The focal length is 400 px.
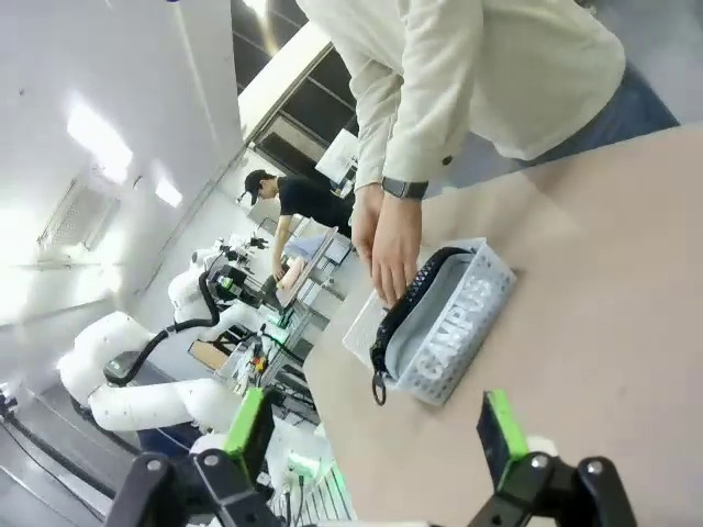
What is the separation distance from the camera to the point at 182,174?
168.46 inches

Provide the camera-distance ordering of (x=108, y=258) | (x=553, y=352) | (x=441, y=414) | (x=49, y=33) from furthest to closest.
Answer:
(x=108, y=258), (x=49, y=33), (x=441, y=414), (x=553, y=352)

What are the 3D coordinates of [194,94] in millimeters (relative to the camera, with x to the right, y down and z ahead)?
(-1433, -1609, 3194)

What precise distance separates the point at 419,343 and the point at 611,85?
1.623ft

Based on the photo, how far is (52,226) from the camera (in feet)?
7.239

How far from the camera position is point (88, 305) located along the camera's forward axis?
368.3cm

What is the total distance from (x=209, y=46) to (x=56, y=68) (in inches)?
63.90

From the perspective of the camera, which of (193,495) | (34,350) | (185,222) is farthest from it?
(185,222)

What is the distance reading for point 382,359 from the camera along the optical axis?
1.536 feet

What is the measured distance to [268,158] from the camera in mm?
5809

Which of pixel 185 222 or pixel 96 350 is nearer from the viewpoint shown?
pixel 96 350

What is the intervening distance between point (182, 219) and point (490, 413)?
5.784 meters

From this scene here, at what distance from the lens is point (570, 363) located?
12.62 inches

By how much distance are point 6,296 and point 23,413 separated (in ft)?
4.212

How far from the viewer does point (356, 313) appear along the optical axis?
100.2cm

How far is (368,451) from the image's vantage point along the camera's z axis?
0.537m

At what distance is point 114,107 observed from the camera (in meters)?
2.165

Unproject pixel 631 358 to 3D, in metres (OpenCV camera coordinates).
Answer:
(0.223, 0.070, 0.261)

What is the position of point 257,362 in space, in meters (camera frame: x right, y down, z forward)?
(-0.591, 0.567, 2.395)

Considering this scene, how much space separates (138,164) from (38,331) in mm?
1776

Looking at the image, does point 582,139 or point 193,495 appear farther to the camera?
point 582,139

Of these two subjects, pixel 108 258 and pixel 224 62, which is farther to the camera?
pixel 108 258

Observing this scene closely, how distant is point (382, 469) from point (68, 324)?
4153 millimetres
